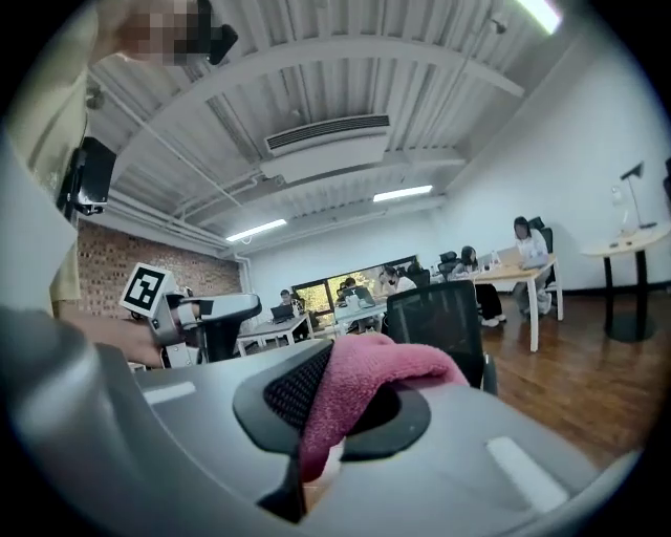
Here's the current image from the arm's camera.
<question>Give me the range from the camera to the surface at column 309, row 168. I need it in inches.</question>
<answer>68.8 inches</answer>
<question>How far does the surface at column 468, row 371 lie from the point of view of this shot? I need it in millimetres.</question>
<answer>447 millimetres</answer>
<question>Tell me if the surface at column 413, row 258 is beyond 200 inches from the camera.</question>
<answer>no</answer>
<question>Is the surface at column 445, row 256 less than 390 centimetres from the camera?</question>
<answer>yes</answer>
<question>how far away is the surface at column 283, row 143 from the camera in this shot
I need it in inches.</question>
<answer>51.4 inches</answer>
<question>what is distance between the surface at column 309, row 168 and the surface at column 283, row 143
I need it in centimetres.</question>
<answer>48.5 centimetres</answer>
